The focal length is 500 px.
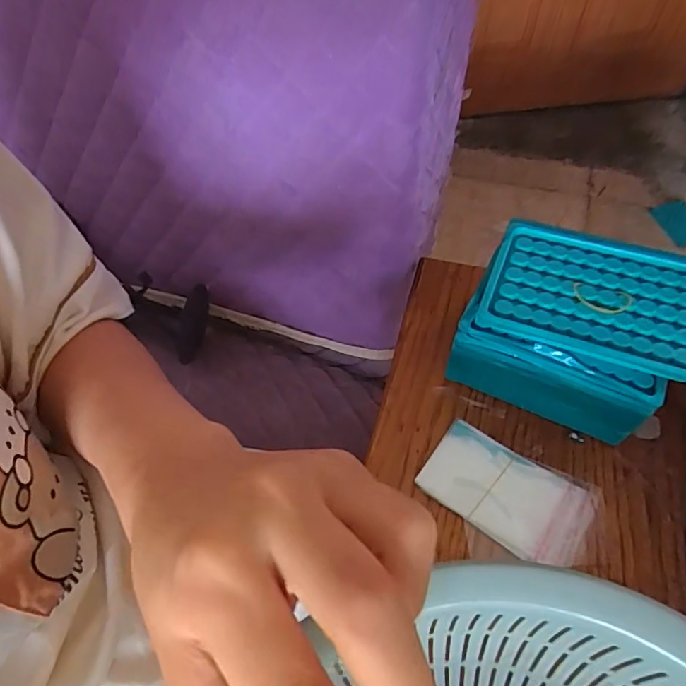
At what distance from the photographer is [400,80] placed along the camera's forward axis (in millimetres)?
334

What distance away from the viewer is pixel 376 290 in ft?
1.502

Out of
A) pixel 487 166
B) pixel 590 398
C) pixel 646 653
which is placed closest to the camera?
pixel 646 653

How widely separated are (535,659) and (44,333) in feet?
1.008

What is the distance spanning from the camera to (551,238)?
353 mm

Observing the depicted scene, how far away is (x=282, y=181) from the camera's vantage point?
406mm

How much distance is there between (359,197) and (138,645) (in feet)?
1.080

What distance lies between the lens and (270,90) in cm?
35.8

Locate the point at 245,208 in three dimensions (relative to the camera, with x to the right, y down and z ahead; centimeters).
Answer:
(-8.3, -11.4, 43.0)

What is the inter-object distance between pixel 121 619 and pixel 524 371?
0.287 meters

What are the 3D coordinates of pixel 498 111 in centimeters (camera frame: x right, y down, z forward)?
(40.9, -60.7, 136.8)

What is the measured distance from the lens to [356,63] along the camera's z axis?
33.0 cm

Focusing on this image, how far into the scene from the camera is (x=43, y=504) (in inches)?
8.84

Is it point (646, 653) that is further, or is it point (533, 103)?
point (533, 103)

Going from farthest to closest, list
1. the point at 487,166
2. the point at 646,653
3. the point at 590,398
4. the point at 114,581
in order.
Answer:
the point at 487,166 > the point at 590,398 > the point at 114,581 > the point at 646,653

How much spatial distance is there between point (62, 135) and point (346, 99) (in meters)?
0.259

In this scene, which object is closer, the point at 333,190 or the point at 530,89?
the point at 333,190

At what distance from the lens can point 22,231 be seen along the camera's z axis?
23.8 cm

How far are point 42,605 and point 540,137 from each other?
1.409m

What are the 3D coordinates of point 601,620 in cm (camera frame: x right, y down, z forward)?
(10.9, 11.7, 20.9)

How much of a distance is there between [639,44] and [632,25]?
0.187 ft

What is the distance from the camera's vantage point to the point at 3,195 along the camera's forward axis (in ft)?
0.740

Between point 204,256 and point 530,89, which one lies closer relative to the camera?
point 204,256
